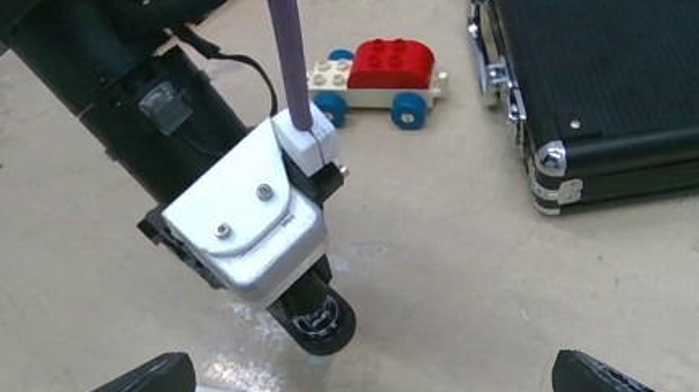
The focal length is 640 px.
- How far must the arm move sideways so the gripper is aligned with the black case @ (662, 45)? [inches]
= right by 7.3
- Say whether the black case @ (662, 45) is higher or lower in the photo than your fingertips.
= higher
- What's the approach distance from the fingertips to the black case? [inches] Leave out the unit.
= 11.7
